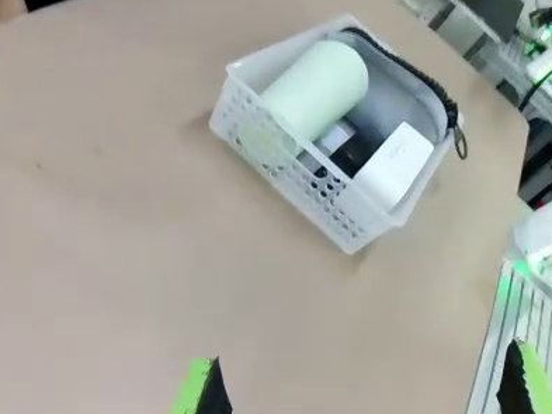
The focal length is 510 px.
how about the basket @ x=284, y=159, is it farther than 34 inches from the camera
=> nope
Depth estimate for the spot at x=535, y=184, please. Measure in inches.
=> 74.0
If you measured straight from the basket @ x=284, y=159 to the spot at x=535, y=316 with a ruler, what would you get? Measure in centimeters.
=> 63.1
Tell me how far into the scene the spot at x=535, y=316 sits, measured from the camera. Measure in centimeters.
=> 82.1
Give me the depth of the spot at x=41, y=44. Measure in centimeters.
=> 45.0
